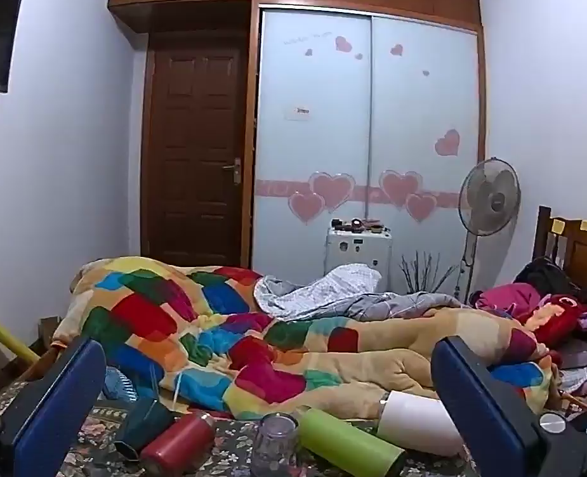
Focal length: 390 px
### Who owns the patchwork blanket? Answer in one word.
Unknown

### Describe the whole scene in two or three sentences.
A bedroom is seen from between two dark gripper fingers, with several cups or bottles lying or standing on a dark floral surface in front. Behind them is a bed with a colourful patchwork blanket. At the back are a brown wooden door, a white sliding wardrobe decorated with pink hearts, and a standing fan.

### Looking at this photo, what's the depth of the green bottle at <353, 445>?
about 18.7 inches

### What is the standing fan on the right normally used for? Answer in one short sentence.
It is used to blow air and keep people cool.

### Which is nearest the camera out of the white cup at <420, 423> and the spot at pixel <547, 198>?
the white cup at <420, 423>

